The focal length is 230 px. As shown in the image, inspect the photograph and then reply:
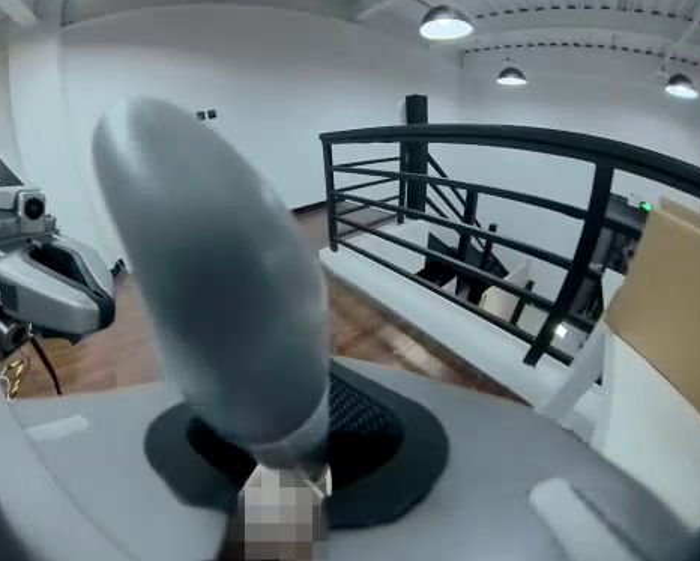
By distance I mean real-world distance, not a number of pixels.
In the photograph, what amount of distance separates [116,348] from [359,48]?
423.5 cm

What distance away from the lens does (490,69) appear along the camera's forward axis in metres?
3.471

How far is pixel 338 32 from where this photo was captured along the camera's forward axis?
6.320ft

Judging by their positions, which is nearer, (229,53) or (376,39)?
(229,53)

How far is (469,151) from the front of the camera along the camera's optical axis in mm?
4750

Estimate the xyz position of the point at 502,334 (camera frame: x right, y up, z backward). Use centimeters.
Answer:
(73.1, -27.2, -103.1)

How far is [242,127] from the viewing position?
1.921 meters

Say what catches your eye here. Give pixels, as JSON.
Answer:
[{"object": "handle", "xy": [212, 303]}]

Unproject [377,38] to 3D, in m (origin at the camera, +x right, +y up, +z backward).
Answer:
(0.605, 3.495, -2.279)

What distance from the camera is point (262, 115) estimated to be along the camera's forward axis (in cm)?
198.3

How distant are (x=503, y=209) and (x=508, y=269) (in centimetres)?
135.6

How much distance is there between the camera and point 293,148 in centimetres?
241.8

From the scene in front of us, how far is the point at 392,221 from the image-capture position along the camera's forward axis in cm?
220.5

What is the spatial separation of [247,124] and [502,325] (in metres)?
2.768

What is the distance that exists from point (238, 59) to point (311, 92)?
0.977 m

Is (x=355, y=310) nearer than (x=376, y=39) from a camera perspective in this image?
Yes

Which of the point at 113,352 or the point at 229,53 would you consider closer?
the point at 113,352

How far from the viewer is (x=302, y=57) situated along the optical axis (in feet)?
6.172
